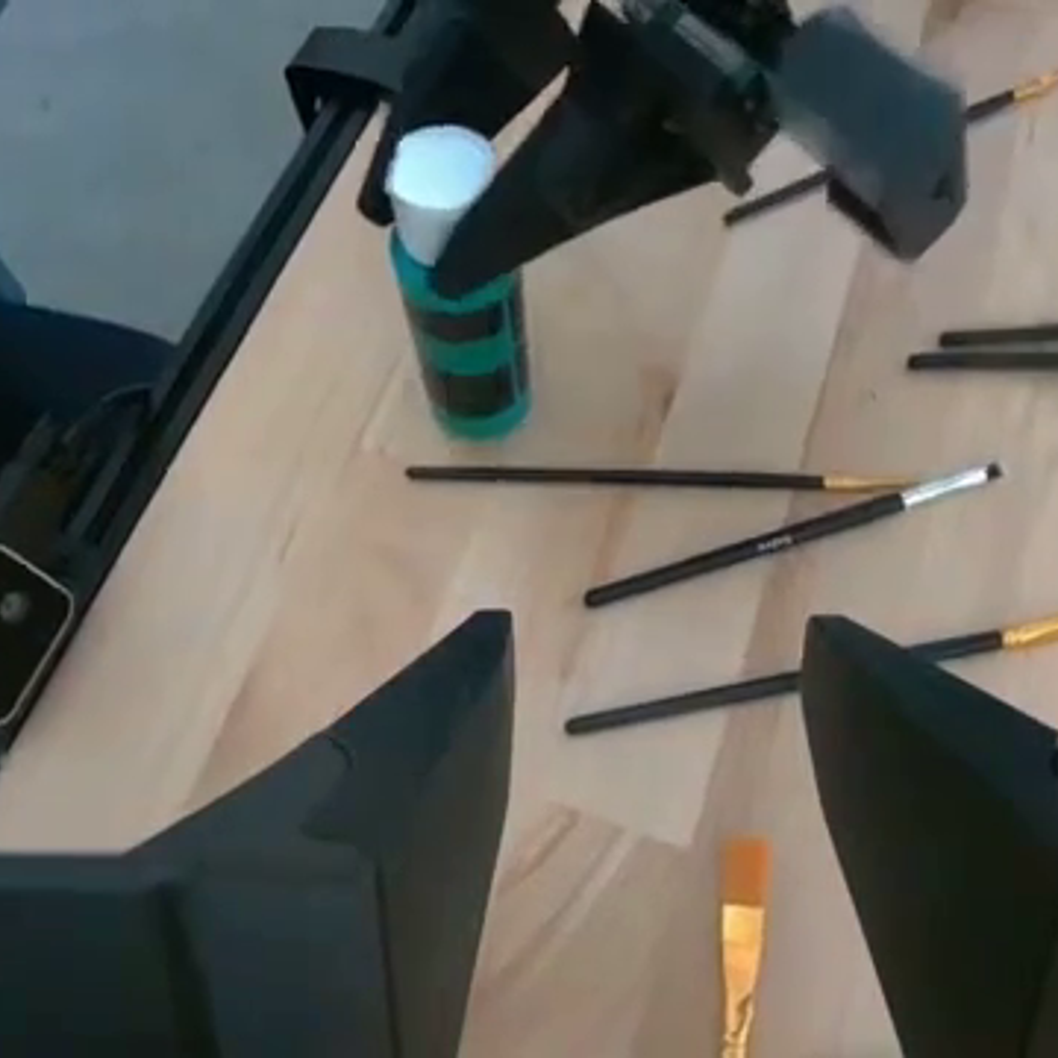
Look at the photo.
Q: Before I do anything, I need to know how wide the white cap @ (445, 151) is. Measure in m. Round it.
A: approximately 0.02 meters
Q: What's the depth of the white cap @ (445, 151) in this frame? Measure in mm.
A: approximately 235 millimeters
